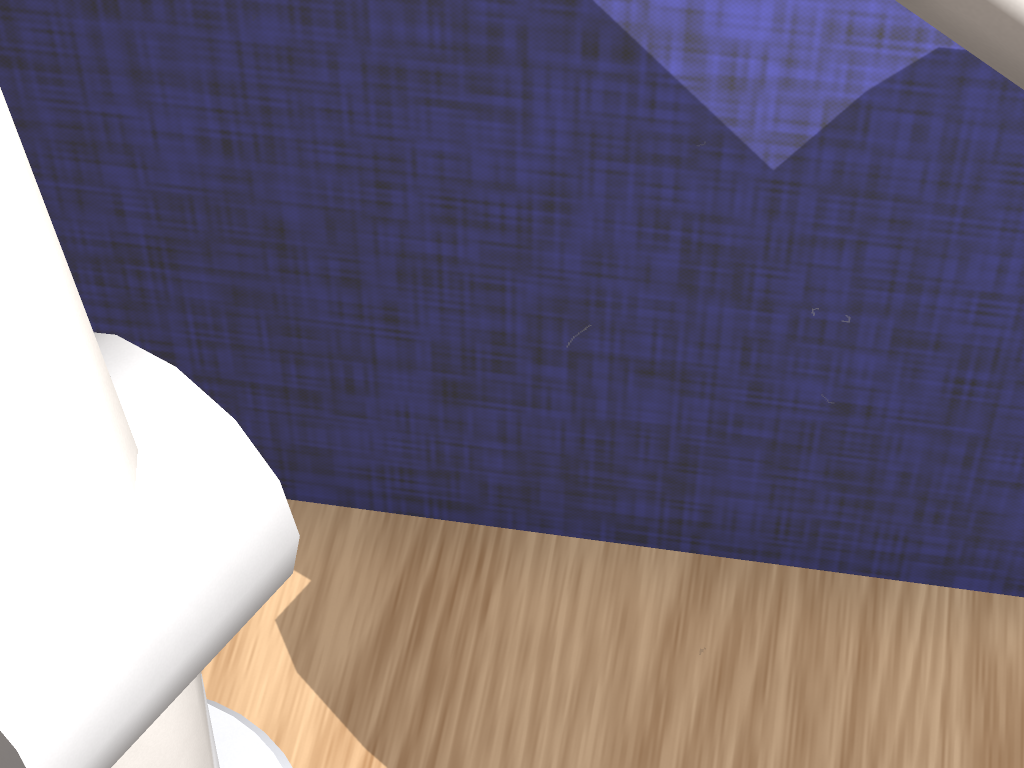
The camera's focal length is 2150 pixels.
the spot at pixel (51, 744) distance to camera: 59 cm
direct distance the spot at pixel (51, 744)–the spot at pixel (464, 363): 28 cm
straight-line distance the spot at pixel (987, 514) to the spot at pixel (100, 326): 35 cm
est. distance the spot at pixel (93, 339) to the spot at pixel (68, 107): 20 cm
lens-to-spot at pixel (100, 326) distance: 84 cm
the spot at pixel (987, 514) depth estimate: 84 cm
